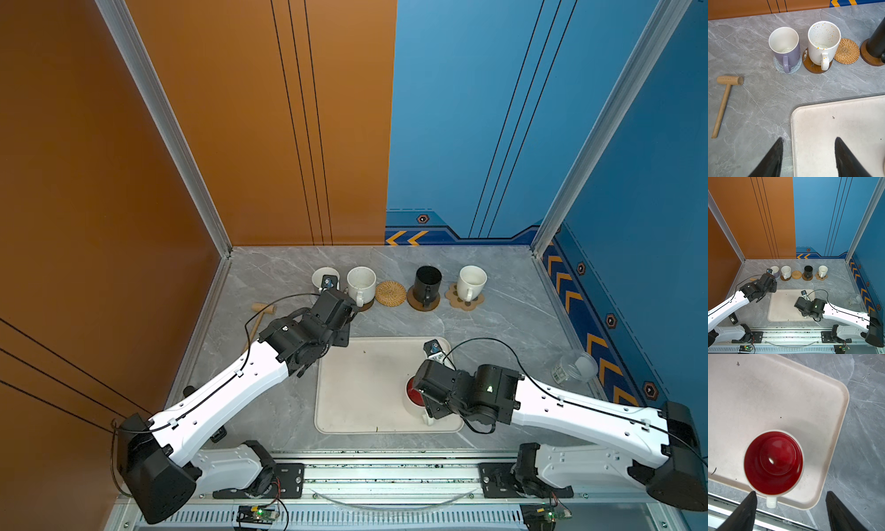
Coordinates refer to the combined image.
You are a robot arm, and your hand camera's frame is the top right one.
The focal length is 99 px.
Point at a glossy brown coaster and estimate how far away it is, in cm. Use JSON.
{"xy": [812, 67], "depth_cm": 34.6}
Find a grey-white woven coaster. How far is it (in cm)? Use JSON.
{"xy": [795, 69], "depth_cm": 35.0}
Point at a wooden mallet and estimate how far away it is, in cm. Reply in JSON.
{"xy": [723, 104], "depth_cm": 30.8}
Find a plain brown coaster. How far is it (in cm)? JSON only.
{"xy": [868, 59], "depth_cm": 35.3}
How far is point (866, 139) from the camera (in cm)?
28.2
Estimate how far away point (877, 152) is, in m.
0.27
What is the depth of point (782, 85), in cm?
33.9
